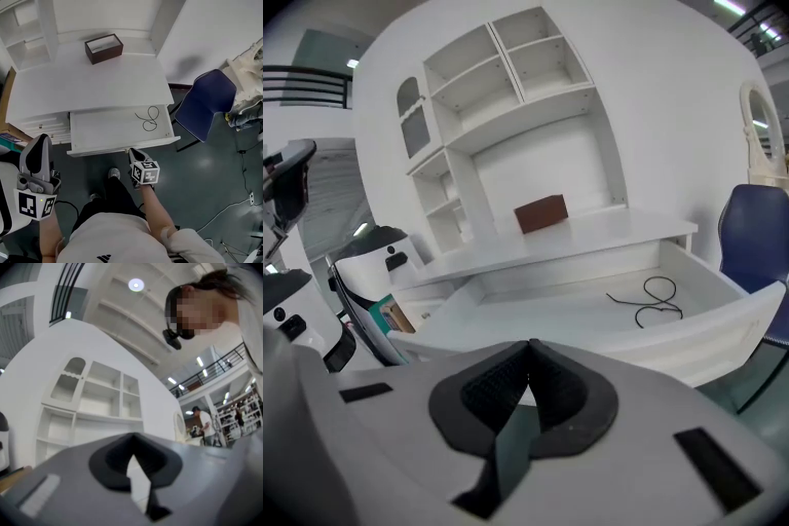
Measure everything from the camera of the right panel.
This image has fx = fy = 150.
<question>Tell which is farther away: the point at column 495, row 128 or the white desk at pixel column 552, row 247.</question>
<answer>the point at column 495, row 128</answer>
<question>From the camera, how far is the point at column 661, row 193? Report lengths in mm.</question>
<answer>518 mm</answer>
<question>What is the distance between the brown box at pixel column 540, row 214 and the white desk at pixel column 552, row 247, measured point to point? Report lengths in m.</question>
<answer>0.295 m</answer>
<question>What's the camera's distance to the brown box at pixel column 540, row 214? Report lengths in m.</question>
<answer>0.576 m</answer>
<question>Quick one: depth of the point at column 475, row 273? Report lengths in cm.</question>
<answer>35.7 cm</answer>
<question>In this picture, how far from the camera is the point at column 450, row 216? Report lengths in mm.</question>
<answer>916 mm</answer>
